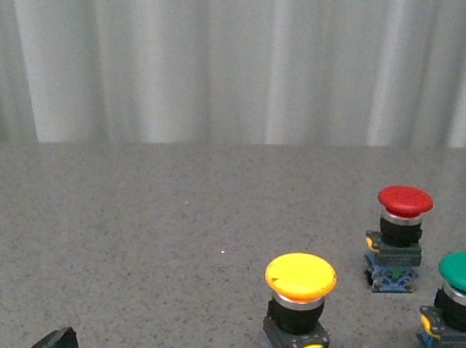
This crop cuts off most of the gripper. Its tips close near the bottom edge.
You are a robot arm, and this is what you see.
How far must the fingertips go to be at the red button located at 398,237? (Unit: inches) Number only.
10.9
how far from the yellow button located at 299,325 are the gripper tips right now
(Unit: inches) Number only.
6.6
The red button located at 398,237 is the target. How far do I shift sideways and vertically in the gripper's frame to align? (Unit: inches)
right: 4.5, down: 4.3
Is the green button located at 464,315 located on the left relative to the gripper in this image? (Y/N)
N
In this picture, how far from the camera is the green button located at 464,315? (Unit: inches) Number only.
10.6
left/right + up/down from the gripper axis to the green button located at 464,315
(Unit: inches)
right: 4.8, down: 4.1
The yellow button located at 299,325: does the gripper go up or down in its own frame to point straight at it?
down
